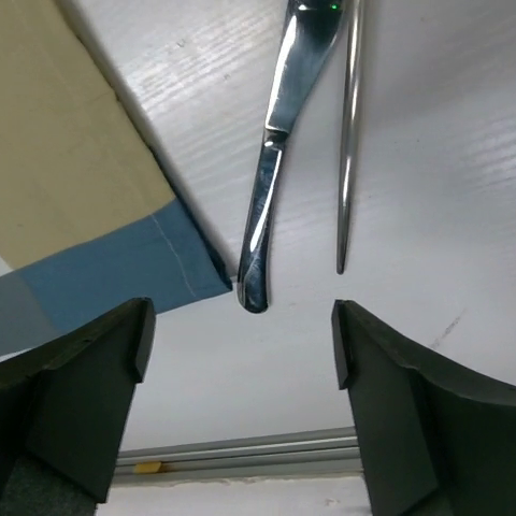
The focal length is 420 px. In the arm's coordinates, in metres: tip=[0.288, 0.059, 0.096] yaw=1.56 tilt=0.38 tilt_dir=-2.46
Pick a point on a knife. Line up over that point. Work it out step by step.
Knife: at (314, 20)
Spot straight below the gripper: (287, 206)
Offset right in the image ~ 0.008 m
Offset up in the image ~ 0.084 m
Image right, in the arm's axes = (cos(yaw), sin(yaw)) = (cos(1.56), sin(1.56)) = (0.011, 1.000)
Image up, in the arm's axes = (-sin(yaw), cos(yaw)) = (-1.000, 0.011)
Move = offset right * image right + offset up * image up = 0.008 * (0.011, 1.000) + 0.084 * (-1.000, 0.011) = (-0.084, 0.009) m
Target = tip + move = (0.288, 0.059) + (-0.084, 0.009) = (0.204, 0.068) m
Length of the move = sqrt((-0.084)**2 + 0.009**2) = 0.084 m
Lined up before the move (within 0.02 m)? 0.084 >= 0.02, so no
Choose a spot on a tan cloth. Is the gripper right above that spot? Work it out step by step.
Tan cloth: at (17, 128)
Spot straight below the gripper: (287, 206)
Offset right in the image ~ -0.145 m
Offset up in the image ~ 0.032 m
Image right, in the arm's axes = (cos(yaw), sin(yaw)) = (cos(1.56), sin(1.56)) = (0.011, 1.000)
Image up, in the arm's axes = (-sin(yaw), cos(yaw)) = (-1.000, 0.011)
Move = offset right * image right + offset up * image up = -0.145 * (0.011, 1.000) + 0.032 * (-1.000, 0.011) = (-0.034, -0.145) m
Target = tip + move = (0.288, 0.059) + (-0.034, -0.145) = (0.254, -0.086) m
Length of the move = sqrt((-0.034)**2 + (-0.145)**2) = 0.149 m
Lined up (within 0.02 m)? 0.149 >= 0.02, so no
